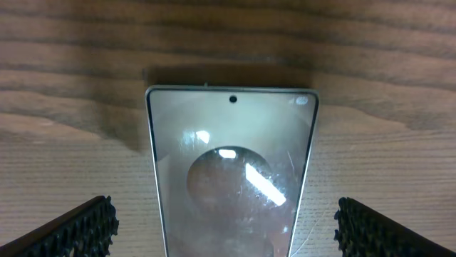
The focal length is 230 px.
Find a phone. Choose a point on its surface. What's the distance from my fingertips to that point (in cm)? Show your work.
Where the fingertips would meet: pixel (227, 210), depth ≈ 9.5 cm
Phone: pixel (231, 133), depth ≈ 10.9 cm
Ahead = object depth - fingertip depth = 10.9 - 9.5 = 1.4 cm
Right of the fingertips ≈ 0.2 cm
Down from the fingertips ≈ -3.2 cm
Distance = sqrt(ahead^2 + right^2 + down^2) = sqrt(1.4^2 + 0.2^2 + (-3.2)^2) = 3.5 cm
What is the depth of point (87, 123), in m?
0.111
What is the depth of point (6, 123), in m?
0.109
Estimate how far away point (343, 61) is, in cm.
10.6
